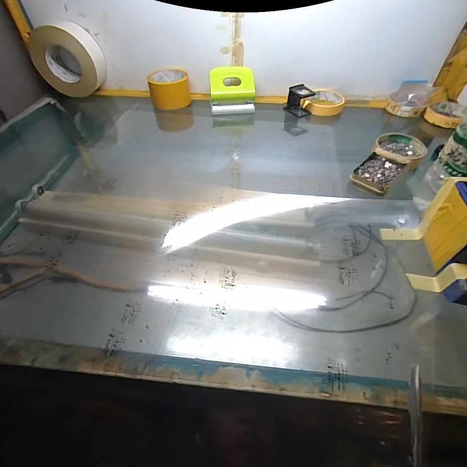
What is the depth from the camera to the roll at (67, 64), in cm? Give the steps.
Edge pixels: (31, 59), (105, 59)
True size across the view ≈ 17.0 cm
Apparent size = 105 - 31 = 74 px
Focal length ≈ 270 px
Distance = focal length · true size / apparent size = 270 · 17.0 / 74 = 62.0 cm
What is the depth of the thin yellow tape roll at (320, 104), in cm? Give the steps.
Edge pixels: (302, 99), (343, 106)
True size across the view ≈ 9.6 cm
Apparent size = √((343 - 302)² + (106 - 99)²) = 42 px
Distance = focal length · true size / apparent size = 270 · 9.6 / 42 = 61.7 cm
